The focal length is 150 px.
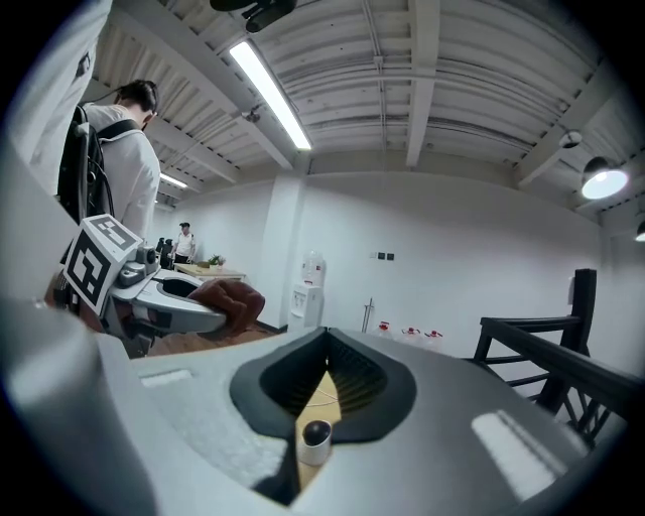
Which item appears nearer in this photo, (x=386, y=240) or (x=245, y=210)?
(x=386, y=240)

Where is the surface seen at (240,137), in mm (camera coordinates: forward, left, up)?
(1787, 1319, 1789)

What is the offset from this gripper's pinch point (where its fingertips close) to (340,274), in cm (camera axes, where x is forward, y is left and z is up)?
(182.9, -17.3, -19.6)

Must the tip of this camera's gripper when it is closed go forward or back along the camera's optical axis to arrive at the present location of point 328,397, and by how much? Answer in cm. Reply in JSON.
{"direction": "forward", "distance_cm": 27.8}

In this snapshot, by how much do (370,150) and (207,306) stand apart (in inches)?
96.02

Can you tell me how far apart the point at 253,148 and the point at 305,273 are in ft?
7.310

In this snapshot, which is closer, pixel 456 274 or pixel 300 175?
pixel 456 274

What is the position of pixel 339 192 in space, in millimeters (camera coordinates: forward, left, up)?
(2008, -164, 859)

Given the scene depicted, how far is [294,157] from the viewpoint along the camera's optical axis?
80.63 inches

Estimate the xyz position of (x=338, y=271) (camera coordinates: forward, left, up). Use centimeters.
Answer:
(194.9, -14.1, -21.1)

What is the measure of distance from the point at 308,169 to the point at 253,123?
1088 mm

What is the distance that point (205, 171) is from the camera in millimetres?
2838

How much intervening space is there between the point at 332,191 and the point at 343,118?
949mm

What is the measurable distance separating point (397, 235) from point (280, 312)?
1.825 metres

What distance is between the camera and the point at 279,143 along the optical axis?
1.669 meters

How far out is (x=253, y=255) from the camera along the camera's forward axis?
2.465 meters

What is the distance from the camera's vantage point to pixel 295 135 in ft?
3.901

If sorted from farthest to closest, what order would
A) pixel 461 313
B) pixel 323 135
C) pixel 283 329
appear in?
pixel 283 329, pixel 323 135, pixel 461 313

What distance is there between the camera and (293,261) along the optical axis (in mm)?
2120

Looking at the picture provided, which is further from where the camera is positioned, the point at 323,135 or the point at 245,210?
the point at 245,210

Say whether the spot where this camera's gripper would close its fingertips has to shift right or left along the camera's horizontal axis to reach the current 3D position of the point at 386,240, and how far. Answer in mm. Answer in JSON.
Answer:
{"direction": "right", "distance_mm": 730}

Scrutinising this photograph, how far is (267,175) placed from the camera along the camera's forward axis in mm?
2515

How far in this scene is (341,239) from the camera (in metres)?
1.965

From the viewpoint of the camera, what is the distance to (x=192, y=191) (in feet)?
11.602

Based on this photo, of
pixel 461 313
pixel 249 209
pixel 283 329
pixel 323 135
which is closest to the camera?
pixel 461 313

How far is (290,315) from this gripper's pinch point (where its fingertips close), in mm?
1953

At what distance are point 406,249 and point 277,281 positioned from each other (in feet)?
5.622
